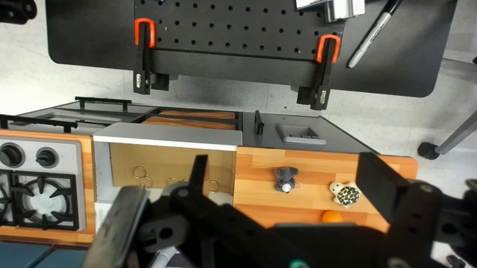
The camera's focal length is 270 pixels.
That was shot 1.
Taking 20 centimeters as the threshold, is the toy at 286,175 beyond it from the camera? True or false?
True
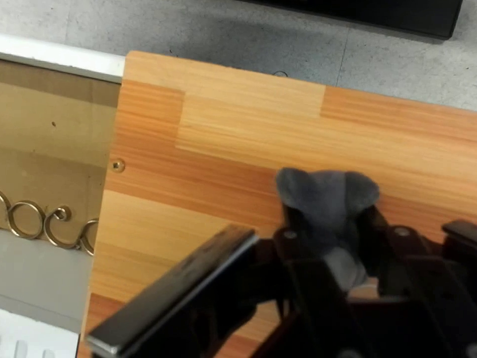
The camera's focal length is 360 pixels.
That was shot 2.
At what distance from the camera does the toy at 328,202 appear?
About 15.4 centimeters from the camera.
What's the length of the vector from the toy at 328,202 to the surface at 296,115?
I'd say 5.5 centimeters.
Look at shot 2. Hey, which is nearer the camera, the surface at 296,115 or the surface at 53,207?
The surface at 296,115, it seems.
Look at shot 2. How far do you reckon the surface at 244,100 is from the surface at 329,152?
Looks like 5.3 centimeters.
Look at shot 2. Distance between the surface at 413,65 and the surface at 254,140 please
It comes to 62.7 centimeters.
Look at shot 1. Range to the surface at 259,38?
About 43.3 centimeters from the camera.
